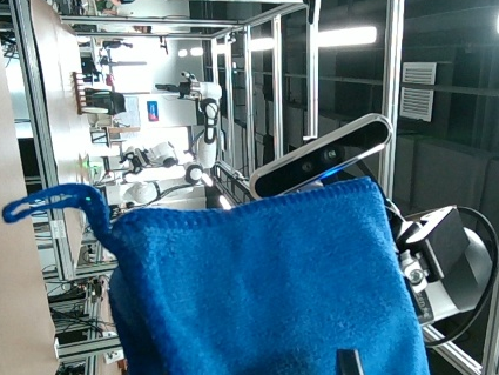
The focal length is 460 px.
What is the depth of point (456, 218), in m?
0.44
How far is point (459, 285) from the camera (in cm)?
44.2
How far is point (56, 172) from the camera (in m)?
1.86
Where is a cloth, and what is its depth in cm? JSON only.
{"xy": [238, 301], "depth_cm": 18.1}
